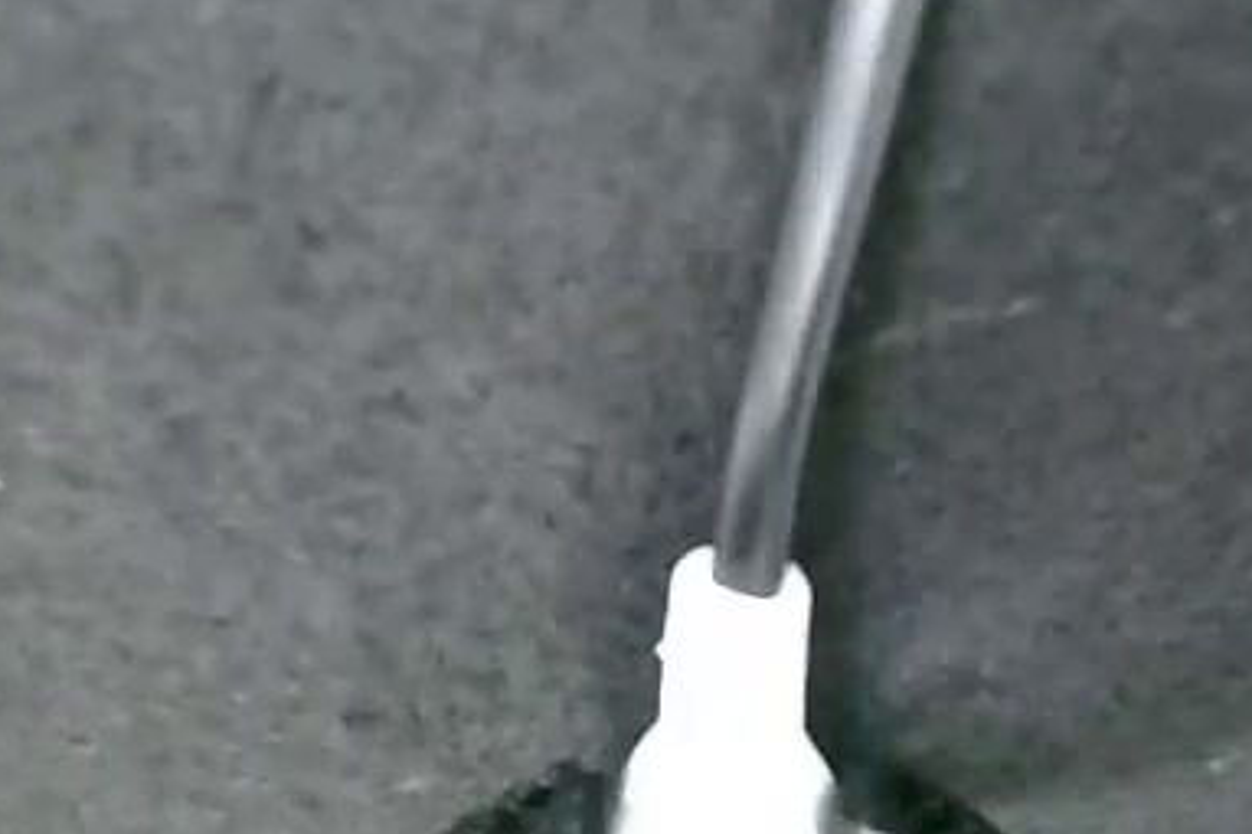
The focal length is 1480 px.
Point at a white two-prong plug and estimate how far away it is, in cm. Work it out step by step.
Pixel: (724, 796)
Endpoints: (619, 804), (831, 790)
Apparent size = √((831 − 619)² + (804 − 790)²) = 212 px
Real size ≈ 1.7 cm
Depth = focal length × real size / apparent size = 1480 × 1.7 / 212 = 11.9 cm
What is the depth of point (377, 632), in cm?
11.5
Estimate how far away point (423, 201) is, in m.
0.090
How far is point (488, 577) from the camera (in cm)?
11.1
